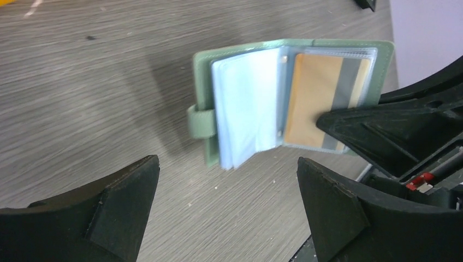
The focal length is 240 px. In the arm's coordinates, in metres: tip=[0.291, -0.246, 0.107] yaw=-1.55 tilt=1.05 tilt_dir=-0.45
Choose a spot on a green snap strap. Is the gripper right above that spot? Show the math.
Green snap strap: pixel (201, 118)
Where the gripper would land: (166, 151)
Gap right in the picture ≈ 0.002 m
Gap up in the picture ≈ 0.028 m
Picture right, in the arm's axes = (cos(yaw), sin(yaw)) = (cos(-1.55), sin(-1.55)) = (0.021, -1.000)
Picture up, in the arm's axes = (-sin(yaw), cos(yaw)) = (1.000, 0.021)
Move = gap right × picture right + gap up × picture up = 0.002 × (0.021, -1.000) + 0.028 × (1.000, 0.021) = (0.028, -0.001) m
Goal = tip + move = (0.291, -0.246) + (0.028, -0.001) = (0.319, -0.247) m
Length of the move = √(0.028² + (-0.001)²) = 0.028 m
Lined up (within 0.02 m)? 0.028 ≥ 0.02, so no
